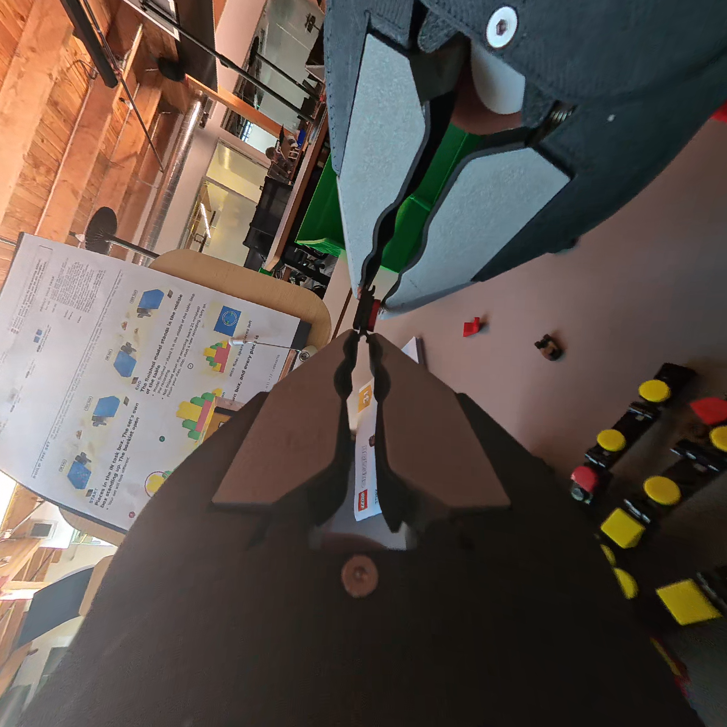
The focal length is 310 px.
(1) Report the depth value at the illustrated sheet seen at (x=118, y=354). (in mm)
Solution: 358 millimetres
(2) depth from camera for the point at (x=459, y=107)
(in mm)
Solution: 106 millimetres
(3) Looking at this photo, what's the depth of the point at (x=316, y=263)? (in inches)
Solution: 107.5 inches
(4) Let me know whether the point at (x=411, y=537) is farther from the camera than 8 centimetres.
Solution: yes
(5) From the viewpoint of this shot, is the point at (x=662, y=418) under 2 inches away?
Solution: no
